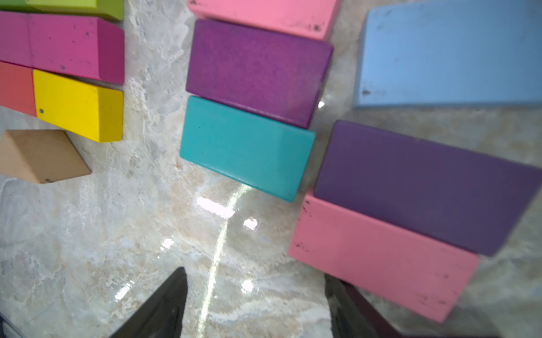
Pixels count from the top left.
Tell me the distance from the camera to the point at (68, 102). [mm] A rough figure will do. Answer: About 115 mm
Next, the distance between the point at (89, 155) and the point at (74, 20). [mm] A rough figure will do. Answer: About 80 mm
What's the distance to the point at (89, 155) from the camera position (mm)? A rough figure will do. Answer: About 140 mm
